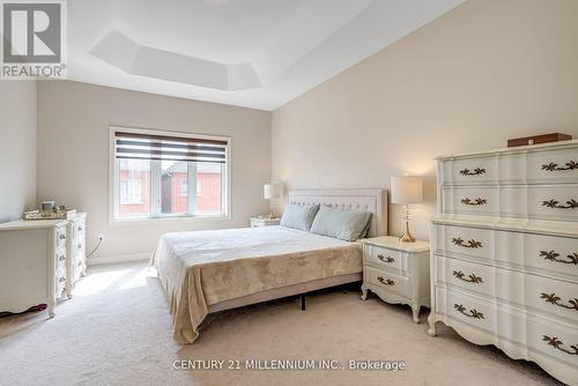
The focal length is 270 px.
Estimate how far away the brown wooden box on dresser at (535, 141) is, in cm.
166.0
